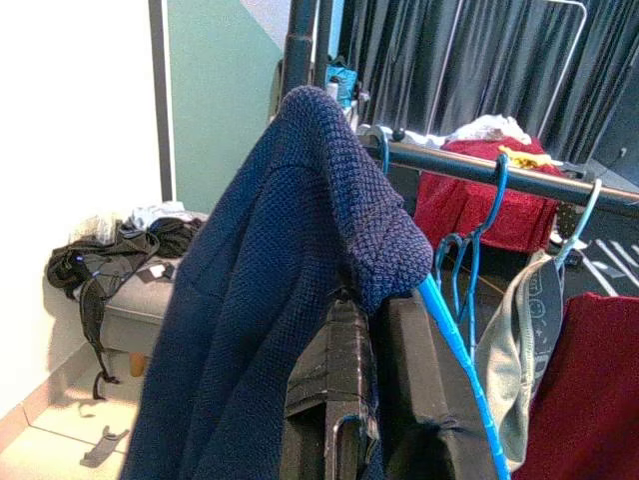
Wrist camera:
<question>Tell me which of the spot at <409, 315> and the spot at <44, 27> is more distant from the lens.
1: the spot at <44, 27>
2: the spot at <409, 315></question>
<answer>1</answer>
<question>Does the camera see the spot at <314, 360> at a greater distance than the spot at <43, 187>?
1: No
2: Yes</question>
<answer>1</answer>
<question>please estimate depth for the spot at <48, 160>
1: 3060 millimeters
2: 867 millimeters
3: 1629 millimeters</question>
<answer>2</answer>
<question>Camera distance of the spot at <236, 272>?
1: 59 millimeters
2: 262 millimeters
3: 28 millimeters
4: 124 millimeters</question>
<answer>4</answer>
